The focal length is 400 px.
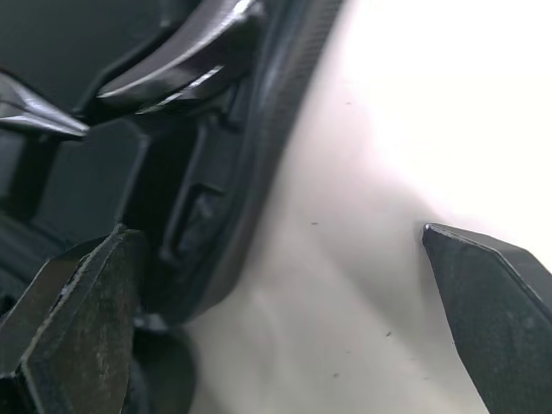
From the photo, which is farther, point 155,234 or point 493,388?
point 155,234

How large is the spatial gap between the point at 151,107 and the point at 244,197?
0.034m

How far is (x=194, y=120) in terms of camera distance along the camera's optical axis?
0.346ft

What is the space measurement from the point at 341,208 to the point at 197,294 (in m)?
0.045

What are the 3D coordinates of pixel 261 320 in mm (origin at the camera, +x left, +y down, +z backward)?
(4, 33, -116)

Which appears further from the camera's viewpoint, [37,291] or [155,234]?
[155,234]

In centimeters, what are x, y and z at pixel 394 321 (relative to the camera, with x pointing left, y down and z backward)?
(-3.0, 2.9, -10.3)

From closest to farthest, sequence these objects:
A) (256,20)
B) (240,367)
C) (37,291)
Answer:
1. (37,291)
2. (256,20)
3. (240,367)

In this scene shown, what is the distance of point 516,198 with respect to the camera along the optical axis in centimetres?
9.3

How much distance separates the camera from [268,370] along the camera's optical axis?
11.5 cm

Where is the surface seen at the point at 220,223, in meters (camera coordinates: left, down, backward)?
(0.014, 0.004, -0.100)

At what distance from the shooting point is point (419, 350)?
10.0cm

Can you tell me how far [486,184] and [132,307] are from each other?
0.285 ft

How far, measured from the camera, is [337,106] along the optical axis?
0.355 ft

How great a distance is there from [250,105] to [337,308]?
58mm

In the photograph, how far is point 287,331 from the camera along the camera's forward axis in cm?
11.3

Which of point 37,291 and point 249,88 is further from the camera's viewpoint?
point 249,88

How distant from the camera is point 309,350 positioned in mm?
111

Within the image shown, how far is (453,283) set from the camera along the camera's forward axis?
0.287 ft

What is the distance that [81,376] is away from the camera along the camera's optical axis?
0.199 feet

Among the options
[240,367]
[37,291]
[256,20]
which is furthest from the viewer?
[240,367]

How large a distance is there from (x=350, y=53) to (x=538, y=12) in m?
0.043

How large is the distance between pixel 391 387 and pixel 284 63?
0.085 m
